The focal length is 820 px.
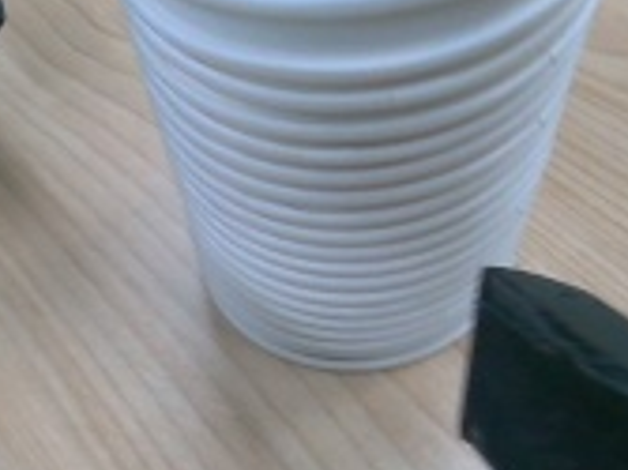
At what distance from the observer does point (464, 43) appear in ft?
0.35

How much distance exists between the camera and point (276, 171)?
0.412 ft

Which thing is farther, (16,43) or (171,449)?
(16,43)

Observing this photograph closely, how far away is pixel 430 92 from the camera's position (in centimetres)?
11.1

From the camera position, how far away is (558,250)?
200 millimetres

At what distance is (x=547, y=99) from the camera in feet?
0.43

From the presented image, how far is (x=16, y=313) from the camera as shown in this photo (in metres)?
0.20

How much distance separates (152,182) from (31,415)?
0.07 metres

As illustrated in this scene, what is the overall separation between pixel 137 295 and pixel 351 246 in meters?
0.07

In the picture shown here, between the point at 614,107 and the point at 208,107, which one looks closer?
the point at 208,107

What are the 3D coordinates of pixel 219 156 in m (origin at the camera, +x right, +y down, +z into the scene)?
(-0.015, -0.012, 0.129)

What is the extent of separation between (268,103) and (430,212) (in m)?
0.04

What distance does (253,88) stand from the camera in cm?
11.0

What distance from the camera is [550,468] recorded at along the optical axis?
8.9 cm

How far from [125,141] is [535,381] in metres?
0.16

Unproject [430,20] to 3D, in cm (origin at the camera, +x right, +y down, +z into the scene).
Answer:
(1.3, -2.5, 10.2)

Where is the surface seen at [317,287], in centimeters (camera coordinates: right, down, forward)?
(0.0, 1.0, 15.4)

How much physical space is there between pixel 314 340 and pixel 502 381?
0.261ft

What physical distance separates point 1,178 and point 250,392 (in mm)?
95

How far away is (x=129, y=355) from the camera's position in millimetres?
188

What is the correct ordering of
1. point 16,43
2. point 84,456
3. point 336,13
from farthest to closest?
point 16,43 → point 84,456 → point 336,13

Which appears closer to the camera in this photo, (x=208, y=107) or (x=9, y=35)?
(x=208, y=107)

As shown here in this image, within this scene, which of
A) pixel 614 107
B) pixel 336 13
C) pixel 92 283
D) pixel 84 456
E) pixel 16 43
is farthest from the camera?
pixel 16 43
